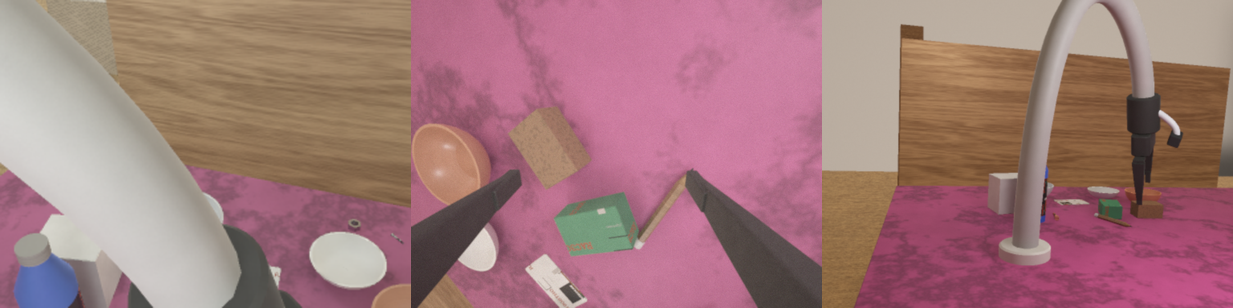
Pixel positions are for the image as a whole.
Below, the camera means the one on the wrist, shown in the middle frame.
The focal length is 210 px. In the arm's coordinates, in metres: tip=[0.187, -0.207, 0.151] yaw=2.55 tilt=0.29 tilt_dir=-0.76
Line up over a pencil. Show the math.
Pencil: pixel (661, 211)
Going straight down, the gripper lands at: (629, 149)
Gap right in the image ≈ 0.036 m
Gap up in the image ≈ -0.058 m
Image right, in the arm's axes = (cos(yaw), sin(yaw)) = (cos(2.55), sin(2.55)) = (-0.830, 0.558)
Image up, in the arm's axes = (-sin(yaw), cos(yaw)) = (-0.558, -0.830)
Move = gap right × image right + gap up × image up = 0.036 × (-0.830, 0.558) + (-0.058) × (-0.558, -0.830) = (0.002, 0.068) m
Goal = tip + move = (0.187, -0.207) + (0.002, 0.068) = (0.189, -0.139) m
Length of the move = √(0.002² + 0.068²) = 0.068 m
Already lined up (within 0.02 m)? 0.068 ≥ 0.02, so no
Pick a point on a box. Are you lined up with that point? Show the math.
Box: pixel (550, 146)
Going straight down, the gripper lands at: (629, 149)
Gap right in the image ≈ -0.065 m
Gap up in the image ≈ 0.007 m
Image right, in the arm's axes = (cos(yaw), sin(yaw)) = (cos(2.55), sin(2.55)) = (-0.830, 0.558)
Image up, in the arm's axes = (-sin(yaw), cos(yaw)) = (-0.558, -0.830)
Move = gap right × image right + gap up × image up = -0.065 × (-0.830, 0.558) + 0.007 × (-0.558, -0.830) = (0.050, -0.042) m
Goal = tip + move = (0.187, -0.207) + (0.050, -0.042) = (0.237, -0.249) m
Length of the move = √(0.050² + (-0.042)²) = 0.065 m
Lined up (within 0.02 m)? 0.065 ≥ 0.02, so no
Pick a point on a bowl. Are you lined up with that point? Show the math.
Bowl: pixel (449, 161)
Going straight down, the gripper lands at: (629, 149)
Gap right in the image ≈ -0.237 m
Gap up in the image ≈ -0.034 m
Image right, in the arm's axes = (cos(yaw), sin(yaw)) = (cos(2.55), sin(2.55)) = (-0.830, 0.558)
Image up, in the arm's axes = (-sin(yaw), cos(yaw)) = (-0.558, -0.830)
Move = gap right × image right + gap up × image up = -0.237 × (-0.830, 0.558) + (-0.034) × (-0.558, -0.830) = (0.216, -0.104) m
Goal = tip + move = (0.187, -0.207) + (0.216, -0.104) = (0.403, -0.311) m
Length of the move = √(0.216² + (-0.104)²) = 0.240 m
Lined up (within 0.02 m)? 0.240 ≥ 0.02, so no
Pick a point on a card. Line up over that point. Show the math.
Card: pixel (555, 283)
Going straight down, the gripper lands at: (629, 149)
Gap right in the image ≈ -0.101 m
Gap up in the image ≈ -0.201 m
Image right, in the arm's axes = (cos(yaw), sin(yaw)) = (cos(2.55), sin(2.55)) = (-0.830, 0.558)
Image up, in the arm's axes = (-sin(yaw), cos(yaw)) = (-0.558, -0.830)
Move = gap right × image right + gap up × image up = -0.101 × (-0.830, 0.558) + (-0.201) × (-0.558, -0.830) = (0.196, 0.110) m
Goal = tip + move = (0.187, -0.207) + (0.196, 0.110) = (0.383, -0.097) m
Length of the move = √(0.196² + 0.110²) = 0.225 m
Already lined up (within 0.02 m)? 0.225 ≥ 0.02, so no
